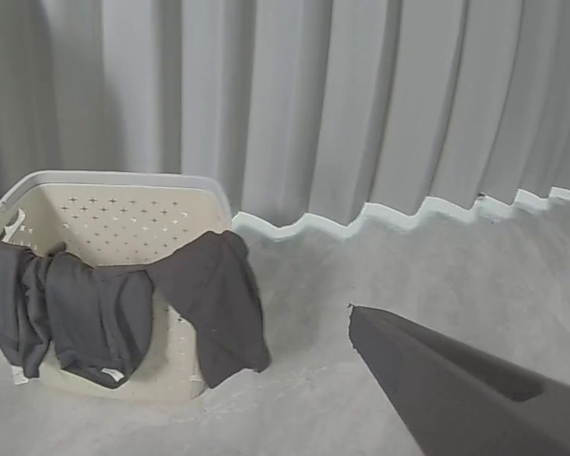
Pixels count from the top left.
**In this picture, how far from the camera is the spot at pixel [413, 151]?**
Around 119.6 centimeters

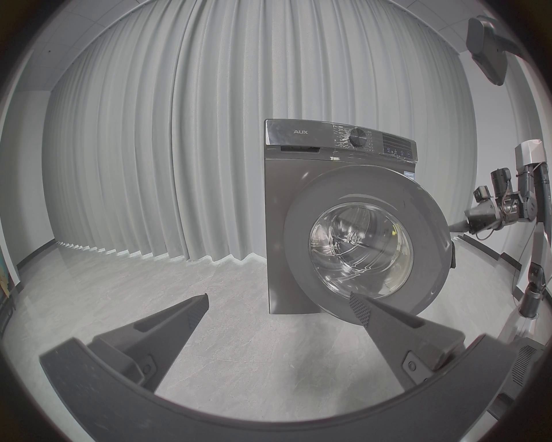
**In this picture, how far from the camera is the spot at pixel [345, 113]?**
Around 81.0 centimeters

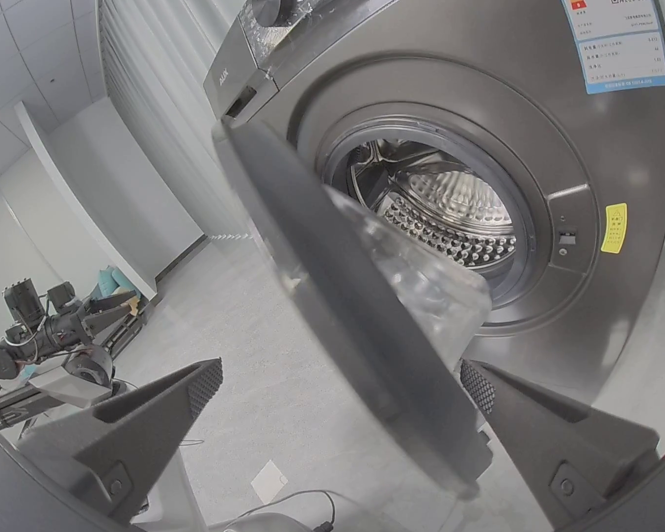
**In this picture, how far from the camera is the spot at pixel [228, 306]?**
Around 161.3 centimeters

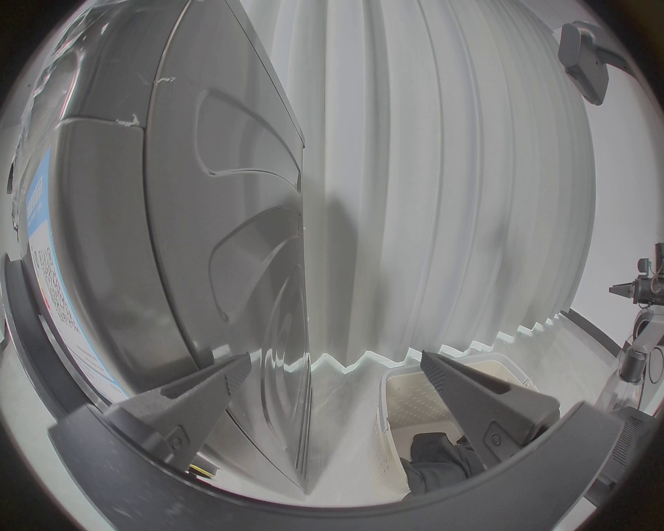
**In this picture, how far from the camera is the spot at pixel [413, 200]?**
Around 54.4 centimeters

